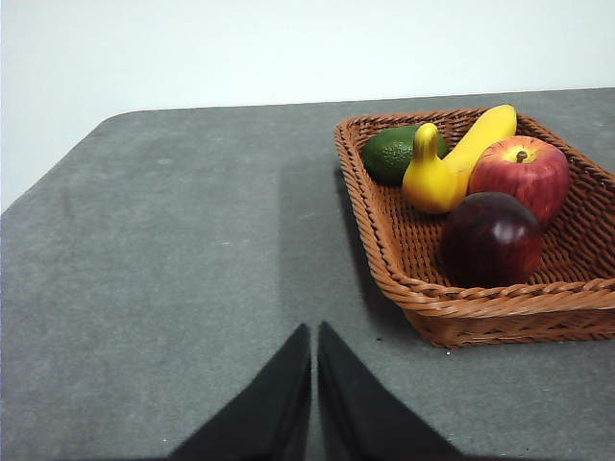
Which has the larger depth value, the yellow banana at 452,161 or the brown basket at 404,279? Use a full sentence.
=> Ranking the yellow banana at 452,161 and the brown basket at 404,279 by depth, the farther comes out as the yellow banana.
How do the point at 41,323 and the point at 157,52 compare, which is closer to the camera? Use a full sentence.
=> Depth-wise, of the point at 41,323 and the point at 157,52, the nearer is the point at 41,323.
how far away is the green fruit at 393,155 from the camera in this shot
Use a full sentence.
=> The z-distance from the camera to the green fruit at 393,155 is 16.0 inches.
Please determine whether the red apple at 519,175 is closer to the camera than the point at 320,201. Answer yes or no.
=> Yes.
